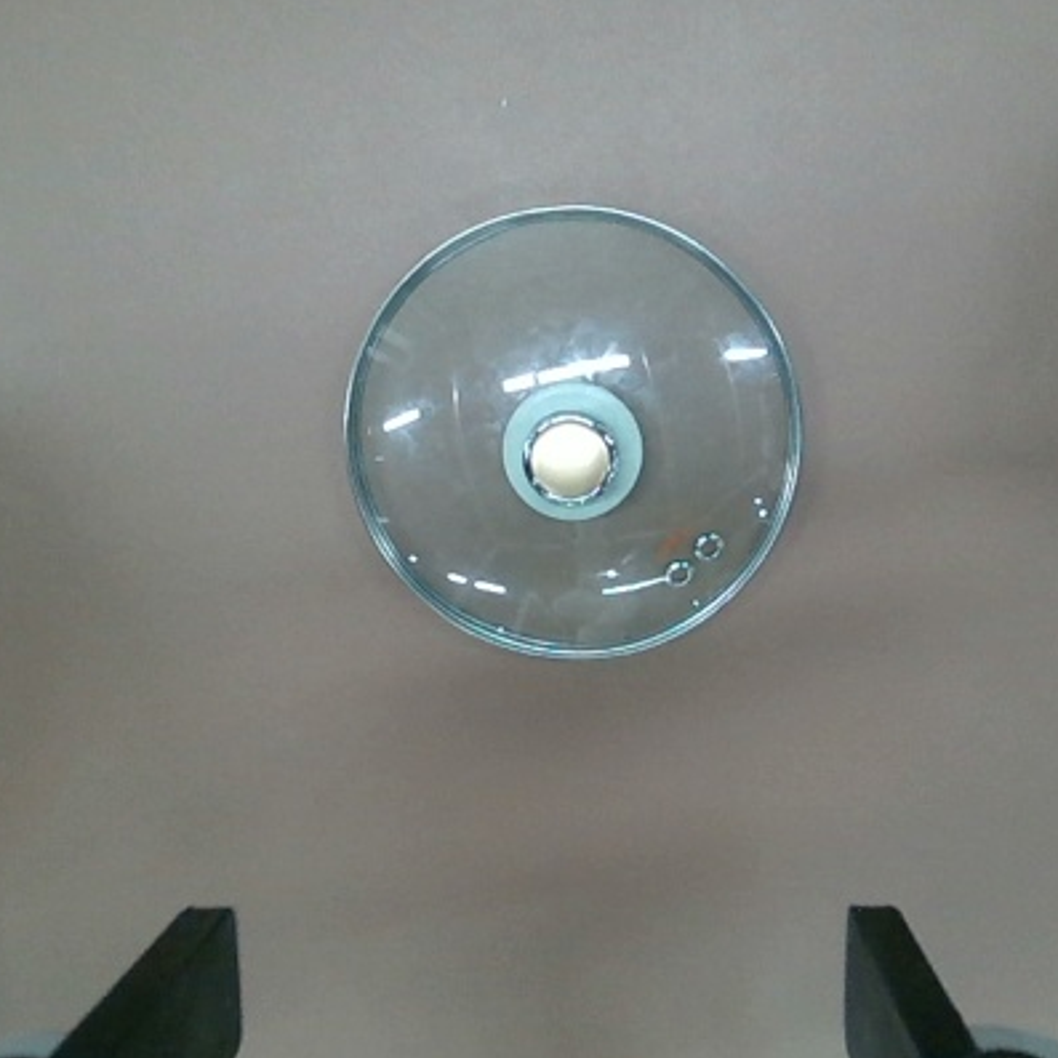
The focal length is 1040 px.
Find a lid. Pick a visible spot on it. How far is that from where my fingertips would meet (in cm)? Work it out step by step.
Where the fingertips would meet: pixel (545, 929), depth ≈ 16.4 cm
Lid: pixel (576, 435), depth ≈ 50.7 cm
Forward = object depth - fingertip depth = 50.7 - 16.4 = 34.3 cm
Right of the fingertips ≈ -0.6 cm
Down from the fingertips ≈ -11.3 cm
Distance = sqrt(forward^2 + right^2 + down^2) = sqrt(34.3^2 + (-0.6)^2 + (-11.3)^2) = 36.1 cm
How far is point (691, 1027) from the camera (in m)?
0.629
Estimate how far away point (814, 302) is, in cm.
52.6
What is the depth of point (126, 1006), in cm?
11.9
